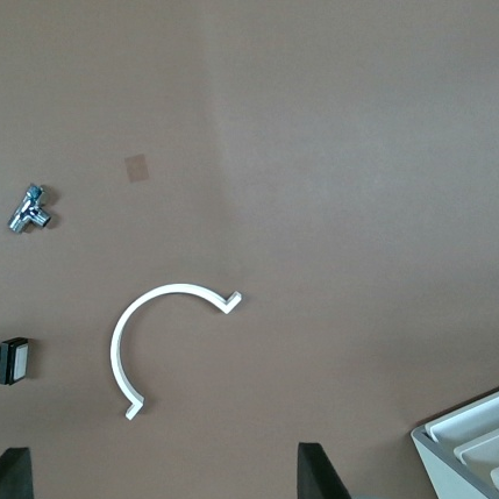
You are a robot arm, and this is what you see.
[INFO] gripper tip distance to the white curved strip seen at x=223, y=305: 0.370 metres
